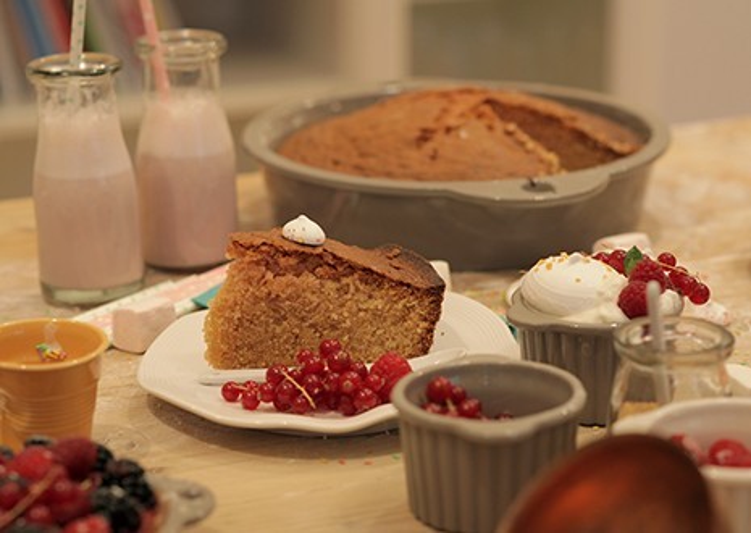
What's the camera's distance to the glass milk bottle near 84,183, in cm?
126.3 centimeters.

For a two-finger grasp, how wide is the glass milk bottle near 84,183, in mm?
54 millimeters.

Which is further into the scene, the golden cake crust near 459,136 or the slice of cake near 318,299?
The golden cake crust.

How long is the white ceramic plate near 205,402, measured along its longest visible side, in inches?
7.5 inches.

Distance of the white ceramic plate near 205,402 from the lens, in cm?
111.5 centimeters.

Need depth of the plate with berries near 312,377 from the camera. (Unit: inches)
43.4 inches.

